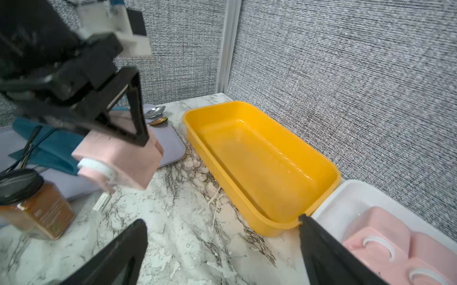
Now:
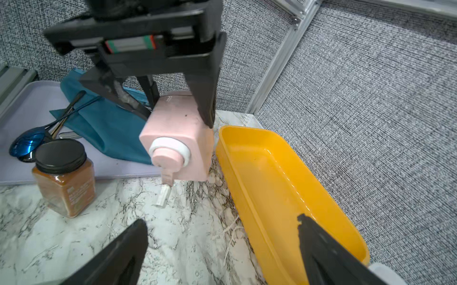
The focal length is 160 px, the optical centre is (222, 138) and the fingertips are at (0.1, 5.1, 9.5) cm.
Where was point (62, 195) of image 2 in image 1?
[34, 221]
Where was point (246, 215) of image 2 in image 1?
[226, 185]
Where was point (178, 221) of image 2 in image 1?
[162, 209]
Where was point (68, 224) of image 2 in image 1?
[54, 246]
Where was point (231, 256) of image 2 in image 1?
[218, 221]
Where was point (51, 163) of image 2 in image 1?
[6, 194]
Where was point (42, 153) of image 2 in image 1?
out of view
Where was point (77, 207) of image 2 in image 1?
[56, 228]
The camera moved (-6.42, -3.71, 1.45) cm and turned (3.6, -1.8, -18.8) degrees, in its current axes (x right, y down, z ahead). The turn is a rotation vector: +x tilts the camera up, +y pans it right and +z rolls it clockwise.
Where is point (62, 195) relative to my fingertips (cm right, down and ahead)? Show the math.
Same point in image 1: (34, 221)
Lens distortion: small
With the camera's turn undone = (34, 221) rotated by (-3.6, 1.8, 18.8) degrees = (24, 166)
Parallax in x = 24 - 62 = -38 px
Pixels from centre = 24 - 222 = -198 px
Depth = (focal length * move right - pixels from centre * move ahead) / parallax = (160 * (-6.42) - (-198) * 1.45) / (-38) = (-1027.2 - (-287.1)) / (-38) = -740.1 / (-38) = 19.5 cm
Right of the camera ~ -19.6 cm
Down from the camera ~ 6.6 cm
Offset = (right, down, depth) - fingertips = (-19.6, 6.6, 19.5) - (0.1, 5.1, 9.5) = (-19.7, 1.5, 10.0) cm
Between the fingers? no
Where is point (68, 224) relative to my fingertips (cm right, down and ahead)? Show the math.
Same point in image 1: (54, 246)
Lens distortion: small, but non-square pixels can throw off triangulation
Estimated depth ~ 22.9 cm
Right of the camera ~ -22.1 cm
Down from the camera ~ 11.6 cm
Offset = (right, down, depth) - fingertips = (-22.1, 11.6, 22.9) - (0.1, 5.1, 9.5) = (-22.2, 6.5, 13.4) cm
Between the fingers? no
